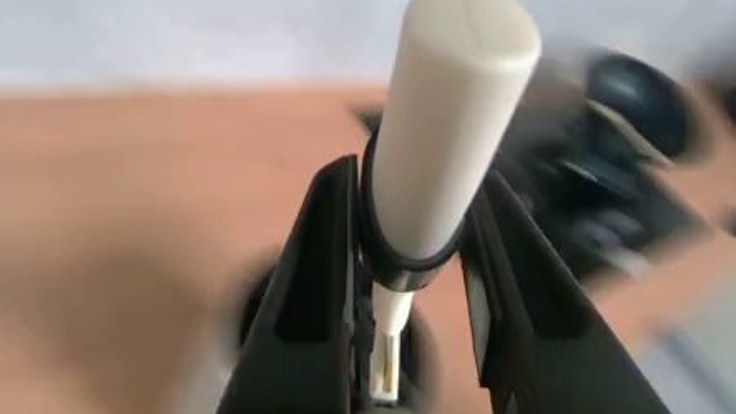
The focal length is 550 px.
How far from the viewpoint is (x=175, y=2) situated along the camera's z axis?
671 mm

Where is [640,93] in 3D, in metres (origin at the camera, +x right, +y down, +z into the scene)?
(0.552, -0.230, 1.086)

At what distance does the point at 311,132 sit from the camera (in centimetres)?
85.5

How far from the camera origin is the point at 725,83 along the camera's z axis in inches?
66.64

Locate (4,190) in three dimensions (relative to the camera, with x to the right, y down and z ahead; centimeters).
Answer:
(-37.4, -1.7, 54.4)

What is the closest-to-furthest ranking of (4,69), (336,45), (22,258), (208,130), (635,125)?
(22,258) → (4,69) → (208,130) → (336,45) → (635,125)

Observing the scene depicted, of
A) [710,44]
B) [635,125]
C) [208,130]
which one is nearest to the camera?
[208,130]

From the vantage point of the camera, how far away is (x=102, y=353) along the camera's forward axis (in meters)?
0.477

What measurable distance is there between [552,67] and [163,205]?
93.7 centimetres

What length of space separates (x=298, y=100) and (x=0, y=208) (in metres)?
0.474

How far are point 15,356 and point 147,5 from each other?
428mm

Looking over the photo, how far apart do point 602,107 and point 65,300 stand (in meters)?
1.013

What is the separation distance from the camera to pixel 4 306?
1.535 ft

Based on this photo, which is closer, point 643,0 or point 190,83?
point 190,83

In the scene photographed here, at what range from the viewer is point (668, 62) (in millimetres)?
1534

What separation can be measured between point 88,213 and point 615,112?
0.979m

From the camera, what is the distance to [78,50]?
652 mm

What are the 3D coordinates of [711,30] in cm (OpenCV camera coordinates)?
(95.8, -49.2, 148.2)

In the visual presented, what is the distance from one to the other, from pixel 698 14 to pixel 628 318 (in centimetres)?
100.0

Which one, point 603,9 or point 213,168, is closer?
point 213,168

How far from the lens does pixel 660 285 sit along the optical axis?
2.953 ft

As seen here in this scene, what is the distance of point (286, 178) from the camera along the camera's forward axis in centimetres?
75.2

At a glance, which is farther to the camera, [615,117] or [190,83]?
[615,117]
